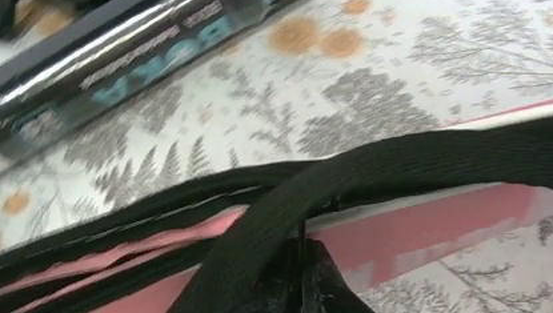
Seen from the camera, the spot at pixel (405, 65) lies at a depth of 0.41 m.
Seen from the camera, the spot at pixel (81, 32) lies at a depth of 0.43 m.
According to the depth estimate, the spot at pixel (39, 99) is 0.42 m from the camera.
